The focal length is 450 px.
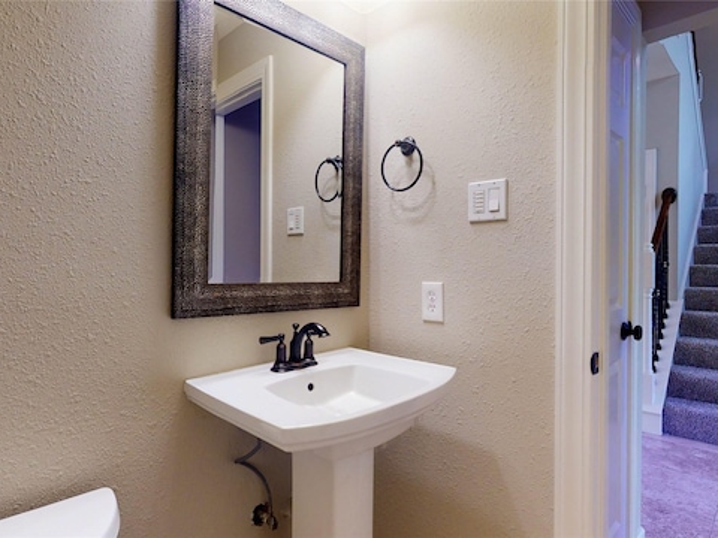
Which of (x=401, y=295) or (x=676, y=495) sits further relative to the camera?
(x=676, y=495)

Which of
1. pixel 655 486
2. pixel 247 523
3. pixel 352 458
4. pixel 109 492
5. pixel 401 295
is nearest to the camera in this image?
pixel 109 492

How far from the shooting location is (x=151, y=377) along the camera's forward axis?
1046 millimetres

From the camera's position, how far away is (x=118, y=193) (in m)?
0.99

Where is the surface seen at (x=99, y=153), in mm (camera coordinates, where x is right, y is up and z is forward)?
(-569, 254, 955)

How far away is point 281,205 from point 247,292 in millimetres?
306

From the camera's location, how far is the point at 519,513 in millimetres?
1250

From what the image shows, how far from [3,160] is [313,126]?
0.86 metres

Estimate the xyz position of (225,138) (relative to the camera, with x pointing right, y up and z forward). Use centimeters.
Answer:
(-37, 36, 121)

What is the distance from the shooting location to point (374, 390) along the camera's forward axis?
1.29 m

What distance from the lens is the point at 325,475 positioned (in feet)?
3.44

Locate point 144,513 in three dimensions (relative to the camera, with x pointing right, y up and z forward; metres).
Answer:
(-0.51, -0.58, 1.03)

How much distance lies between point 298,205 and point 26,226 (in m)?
0.74

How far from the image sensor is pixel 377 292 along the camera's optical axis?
1.56 meters

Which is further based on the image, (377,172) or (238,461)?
(377,172)

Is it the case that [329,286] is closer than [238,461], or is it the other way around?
[238,461]

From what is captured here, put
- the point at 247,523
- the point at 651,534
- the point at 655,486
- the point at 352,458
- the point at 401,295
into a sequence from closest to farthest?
the point at 352,458 → the point at 247,523 → the point at 401,295 → the point at 651,534 → the point at 655,486

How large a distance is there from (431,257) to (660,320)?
8.59ft

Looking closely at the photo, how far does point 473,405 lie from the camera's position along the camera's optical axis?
1.34 m

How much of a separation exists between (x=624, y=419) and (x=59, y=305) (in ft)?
5.57

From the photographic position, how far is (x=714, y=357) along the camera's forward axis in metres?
3.15

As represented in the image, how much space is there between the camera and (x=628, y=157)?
1.54 metres

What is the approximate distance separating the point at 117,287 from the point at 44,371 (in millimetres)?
218
